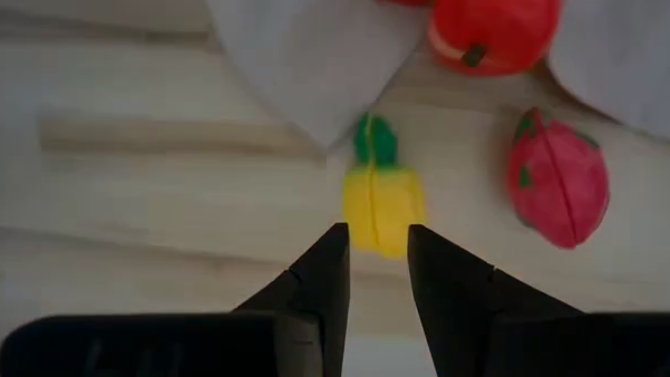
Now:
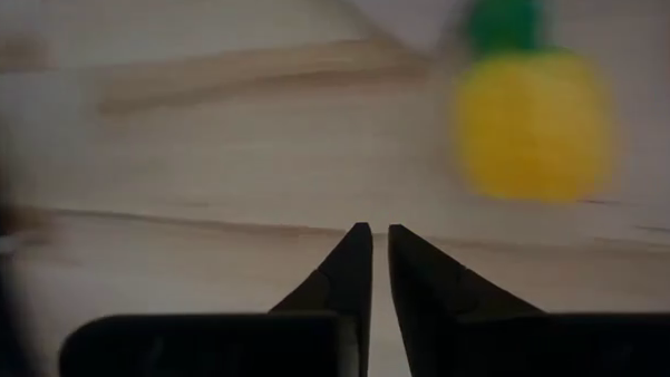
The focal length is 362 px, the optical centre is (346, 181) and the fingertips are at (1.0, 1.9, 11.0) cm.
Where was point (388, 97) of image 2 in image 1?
[298, 174]
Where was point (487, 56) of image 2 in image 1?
[362, 165]
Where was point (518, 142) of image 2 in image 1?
[375, 223]
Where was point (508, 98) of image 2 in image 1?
[371, 196]
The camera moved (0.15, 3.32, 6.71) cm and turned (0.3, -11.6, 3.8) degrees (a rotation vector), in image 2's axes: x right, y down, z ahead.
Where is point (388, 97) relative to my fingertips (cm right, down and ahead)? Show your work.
In image 1: (298, 174)
Lens distortion: small
Corrected for the turn = (298, 174) rotated by (-0.3, 11.6, -3.8) degrees = (371, 177)
Disparity in y = 177 − 97 = 80 px
Pixels from centre = 177 − 181 = -4 px
Depth = (focal length × move down − pixels from centre × move ahead) / disparity = (362 × 3.32 − (-4) × 6.71) / 80 = (1201.84 − (-26.84)) / 80 = 1228.68 / 80 = 15.4 cm
Right of the camera = (x − centre x) × depth / focal length = (388 − 346) × 15.4 / 362 = 1.8 cm
Down from the camera = (y − centre y) × depth / focal length = (97 − 181) × 15.4 / 362 = -3.6 cm
Offset = (right, down, depth) − fingertips = (1.8, -3.6, 15.4) − (1.0, 1.9, 11.0) = (0.8, -5.5, 4.4) cm
Between the fingers? no
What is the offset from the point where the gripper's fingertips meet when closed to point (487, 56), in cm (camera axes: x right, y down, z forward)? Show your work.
In image 1: (362, 165)
Lens distortion: small
Corrected for the turn = (362, 165) rotated by (-0.3, 11.6, -3.8) degrees = (436, 163)
Disparity in y = 163 − 56 = 107 px
Pixels from centre = 163 − 181 = -18 px
Depth = (focal length × move down − pixels from centre × move ahead) / disparity = (362 × 3.32 − (-18) × 6.71) / 107 = (1201.84 − (-120.78)) / 107 = 1322.62 / 107 = 12.4 cm
Right of the camera = (x − centre x) × depth / focal length = (487 − 346) × 12.4 / 362 = 4.8 cm
Down from the camera = (y − centre y) × depth / focal length = (56 − 181) × 12.4 / 362 = -4.3 cm
Offset = (right, down, depth) − fingertips = (4.8, -4.3, 12.4) − (1.0, 1.9, 11.0) = (3.8, -6.2, 1.4) cm
Between the fingers? no
